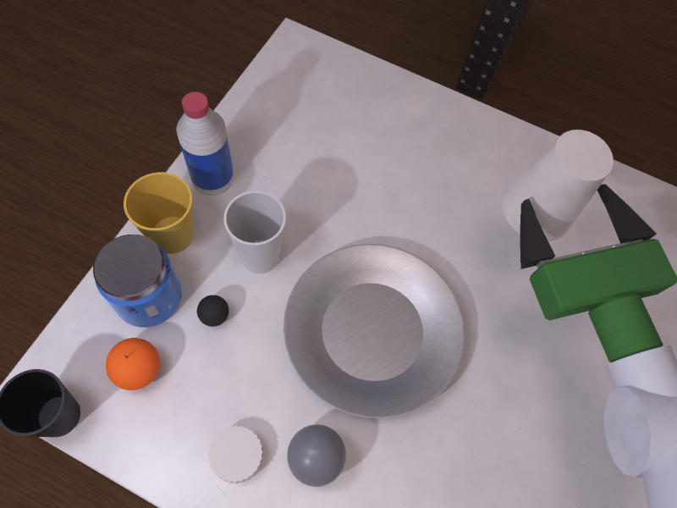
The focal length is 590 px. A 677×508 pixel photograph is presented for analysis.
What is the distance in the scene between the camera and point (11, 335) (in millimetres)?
1378

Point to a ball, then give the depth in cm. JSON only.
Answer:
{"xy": [316, 455], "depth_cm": 63.8}

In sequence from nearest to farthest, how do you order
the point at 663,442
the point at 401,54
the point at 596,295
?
the point at 663,442 → the point at 596,295 → the point at 401,54

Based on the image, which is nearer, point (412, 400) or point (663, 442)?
point (663, 442)

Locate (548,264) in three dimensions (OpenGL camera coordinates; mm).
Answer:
(200, -10, -565)

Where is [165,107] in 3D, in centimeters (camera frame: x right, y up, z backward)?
(-49.0, 41.4, -168.0)

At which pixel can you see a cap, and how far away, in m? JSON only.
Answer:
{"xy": [235, 455], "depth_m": 0.675}

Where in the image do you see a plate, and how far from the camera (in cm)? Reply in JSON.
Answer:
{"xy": [374, 330], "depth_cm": 76.7}

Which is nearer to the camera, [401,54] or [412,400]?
[412,400]

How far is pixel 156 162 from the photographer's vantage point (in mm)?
1601

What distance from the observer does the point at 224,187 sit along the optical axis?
2.742 ft

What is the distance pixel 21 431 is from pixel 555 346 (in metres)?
0.643

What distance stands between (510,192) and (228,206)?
327 mm

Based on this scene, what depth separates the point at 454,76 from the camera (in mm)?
1795

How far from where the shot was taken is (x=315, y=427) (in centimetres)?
66.3

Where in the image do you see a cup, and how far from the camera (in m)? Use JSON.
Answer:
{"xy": [560, 182], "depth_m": 0.577}

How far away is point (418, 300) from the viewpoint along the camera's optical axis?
0.786 metres

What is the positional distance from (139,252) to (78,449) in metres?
0.239

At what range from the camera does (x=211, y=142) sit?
73.8cm

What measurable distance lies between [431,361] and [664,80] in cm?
156.8

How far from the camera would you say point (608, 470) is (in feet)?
2.347
